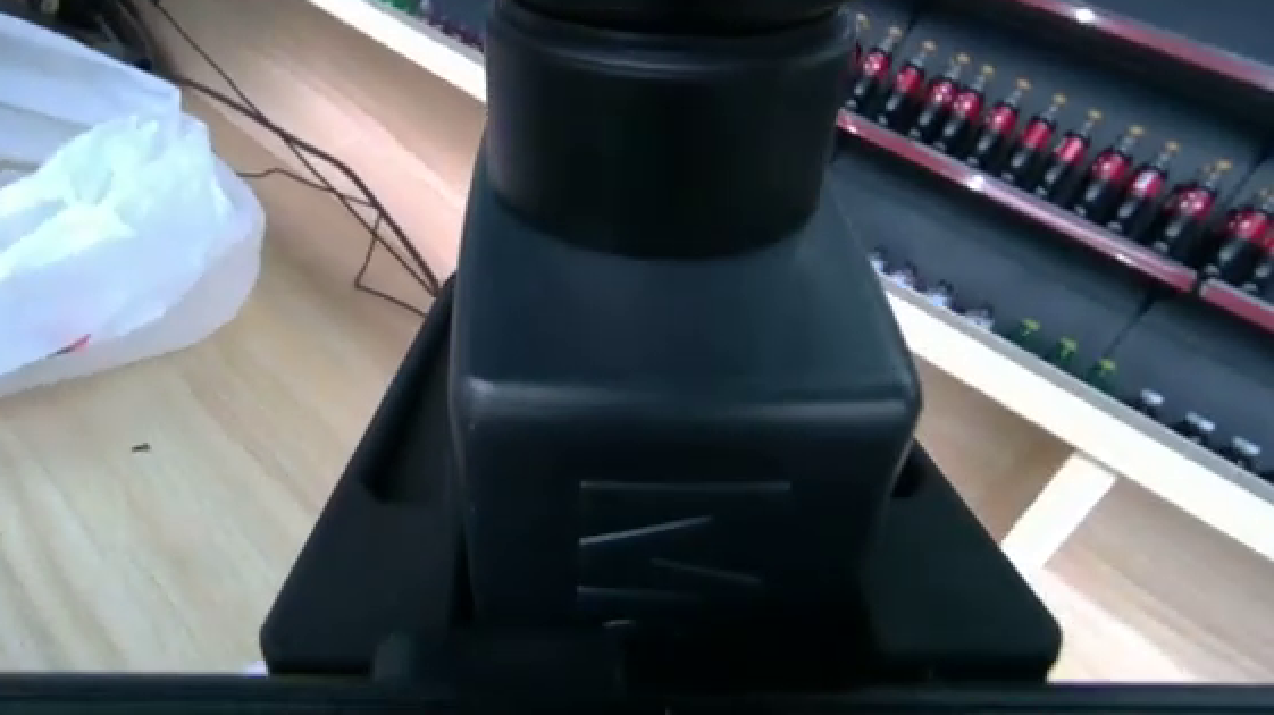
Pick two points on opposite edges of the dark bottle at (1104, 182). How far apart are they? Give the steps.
Actual span ≈ 19.5 cm
Endpoints: (1090, 220), (1126, 129)
Apparent span = √((1126 - 1090)² + (220 - 129)²) = 98 px
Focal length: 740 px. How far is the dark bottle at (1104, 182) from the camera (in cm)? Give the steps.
Distance = focal length × actual span / apparent span = 740 × 19.5 / 98 = 147.2 cm
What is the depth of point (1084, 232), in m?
1.464
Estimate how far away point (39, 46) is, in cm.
37.9
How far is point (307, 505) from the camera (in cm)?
29.9
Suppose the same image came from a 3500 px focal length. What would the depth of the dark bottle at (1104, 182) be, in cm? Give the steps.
Distance = focal length × actual span / apparent span = 3500 × 19.5 / 98 = 696.4 cm
